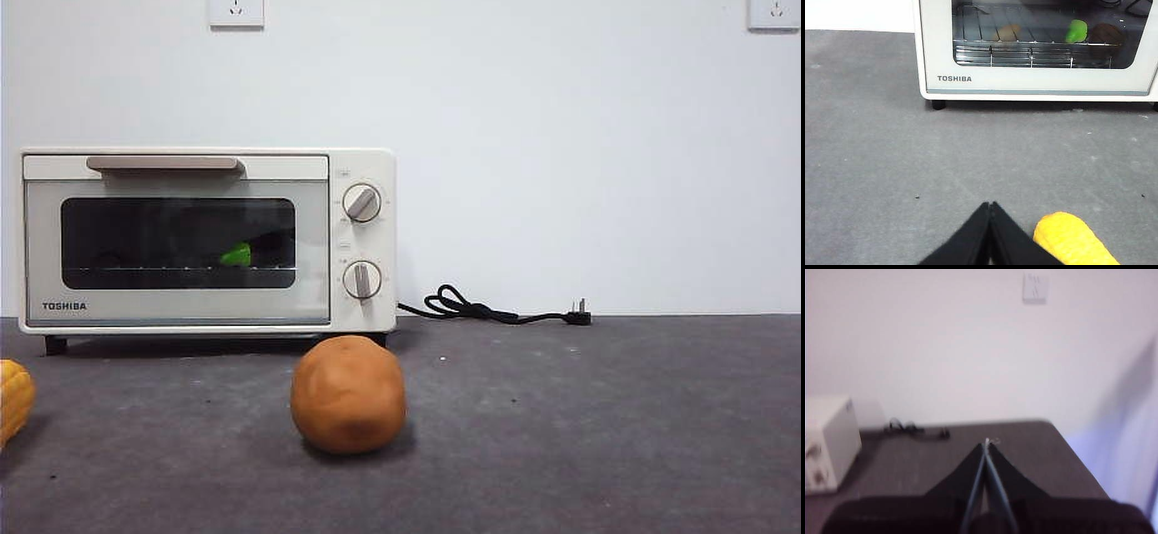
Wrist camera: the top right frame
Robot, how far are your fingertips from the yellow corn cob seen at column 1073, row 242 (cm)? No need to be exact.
~11 centimeters
